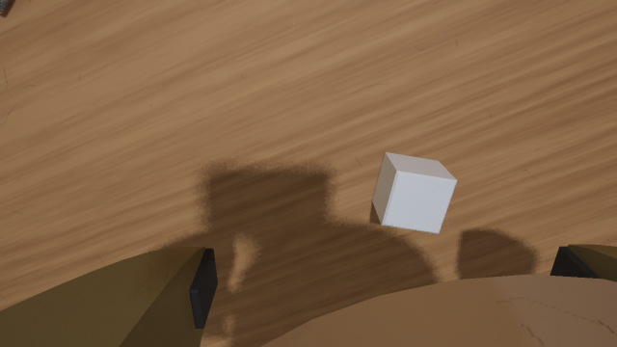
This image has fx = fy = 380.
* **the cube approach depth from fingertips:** 3.8 centimetres
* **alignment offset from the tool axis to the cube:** 1.7 centimetres right, then 0.2 centimetres up
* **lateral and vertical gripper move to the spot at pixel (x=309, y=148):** 2.0 centimetres left, then 1.0 centimetres up
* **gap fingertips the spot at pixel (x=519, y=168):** 9.0 centimetres
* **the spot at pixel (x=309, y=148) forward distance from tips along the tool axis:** 6.1 centimetres
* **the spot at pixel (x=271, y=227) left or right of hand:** left
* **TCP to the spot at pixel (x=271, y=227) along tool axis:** 5.9 centimetres
